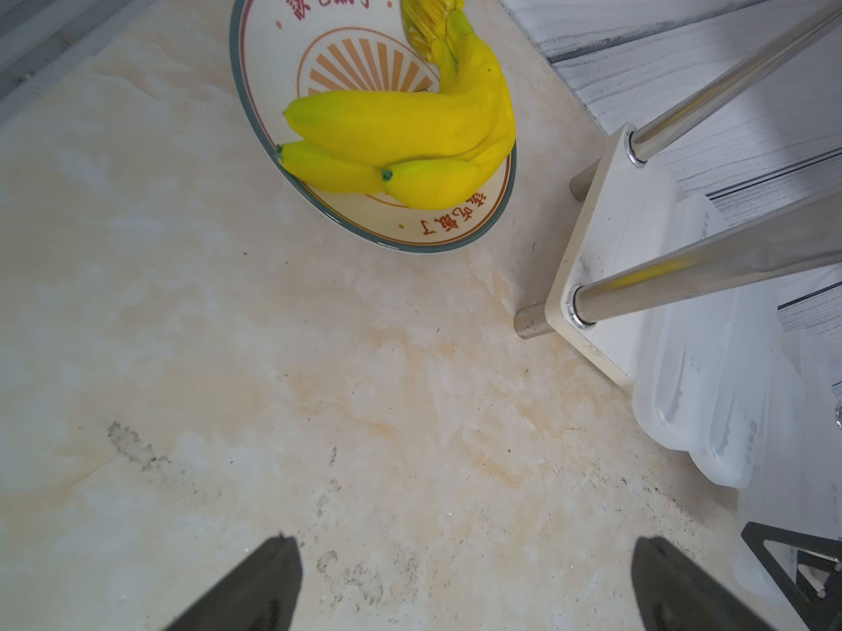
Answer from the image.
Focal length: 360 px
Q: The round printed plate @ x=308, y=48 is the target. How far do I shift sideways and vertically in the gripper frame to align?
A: Left by 95 millimeters, then up by 142 millimeters.
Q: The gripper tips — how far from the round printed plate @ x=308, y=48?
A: About 285 millimeters.
